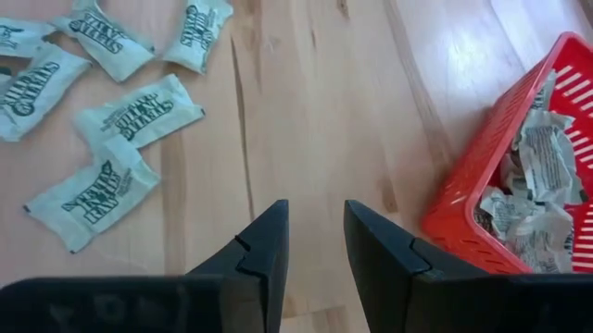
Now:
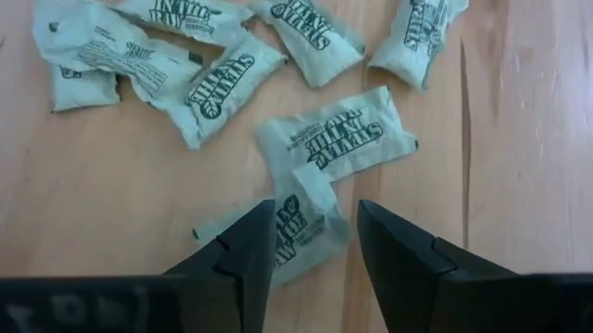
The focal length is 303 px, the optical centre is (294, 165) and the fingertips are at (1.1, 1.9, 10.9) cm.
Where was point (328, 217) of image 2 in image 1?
[134, 169]
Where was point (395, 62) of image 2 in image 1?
[176, 56]
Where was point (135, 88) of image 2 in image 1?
out of view
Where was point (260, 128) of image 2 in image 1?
[77, 117]
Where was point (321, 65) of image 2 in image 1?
[120, 64]
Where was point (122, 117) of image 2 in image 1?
out of view
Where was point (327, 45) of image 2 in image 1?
[121, 49]
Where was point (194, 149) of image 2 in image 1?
[12, 141]
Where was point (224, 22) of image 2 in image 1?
[29, 38]
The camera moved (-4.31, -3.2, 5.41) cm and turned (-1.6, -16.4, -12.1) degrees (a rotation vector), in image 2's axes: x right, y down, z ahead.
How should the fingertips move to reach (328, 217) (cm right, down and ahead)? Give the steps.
Same point in image 1: (134, 169)
Lens distortion: small
Corrected for the turn = (134, 169) rotated by (1.6, 16.4, 12.1) degrees = (235, 139)
Parallax in x = 235 - 328 = -93 px
Pixels from centre = 235 - 294 = -59 px
Depth = (focal length * move right - pixels from centre * move ahead) / parallax = (303 * (-4.31) - (-59) * 5.41) / (-93) = (-1305.93 - (-319.19)) / (-93) = -986.74 / (-93) = 10.6 cm
Right of the camera = (x - centre x) * depth / focal length = (328 - 294) * 10.6 / 303 = 1.2 cm
Down from the camera = (y - centre y) * depth / focal length = (217 - 165) * 10.6 / 303 = 1.8 cm
Offset = (right, down, depth) - fingertips = (1.2, 1.8, 10.6) - (1.1, 1.9, 10.9) = (0.1, -0.1, -0.3) cm
Between the fingers? yes
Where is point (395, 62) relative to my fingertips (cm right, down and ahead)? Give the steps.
Same point in image 1: (176, 56)
Lens distortion: small
Corrected for the turn = (176, 56) rotated by (1.6, 16.4, 12.1) degrees = (291, 40)
Parallax in x = 291 - 395 = -104 px
Pixels from centre = 291 - 294 = -3 px
Depth = (focal length * move right - pixels from centre * move ahead) / parallax = (303 * (-4.31) - (-3) * 5.41) / (-104) = (-1305.93 - (-16.23)) / (-104) = -1289.7 / (-104) = 12.4 cm
Right of the camera = (x - centre x) * depth / focal length = (395 - 294) * 12.4 / 303 = 4.1 cm
Down from the camera = (y - centre y) * depth / focal length = (62 - 165) * 12.4 / 303 = -4.2 cm
Offset = (right, down, depth) - fingertips = (4.1, -4.2, 12.4) - (1.1, 1.9, 10.9) = (3.0, -6.1, 1.5) cm
Between the fingers? no
